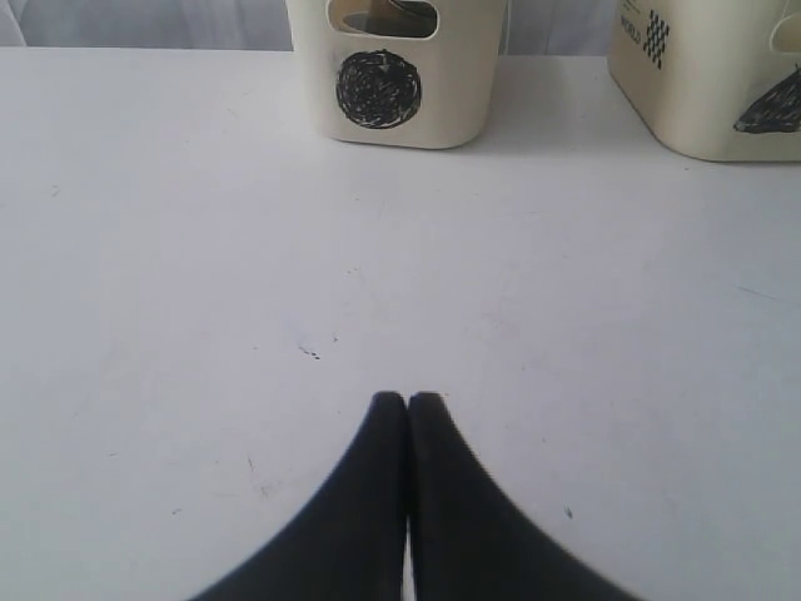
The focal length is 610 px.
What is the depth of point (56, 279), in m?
0.373
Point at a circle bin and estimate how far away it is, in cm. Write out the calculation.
Location: (398, 71)
Opposite edges: (303, 74), (493, 74)
Span in pixels = 493 - 303 = 190 px
Real span ~ 14.7 cm
Distance from the camera = focal length * real span / span in pixels = 610 * 14.7 / 190 = 47.2 cm
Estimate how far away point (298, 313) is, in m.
0.353
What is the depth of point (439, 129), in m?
0.489
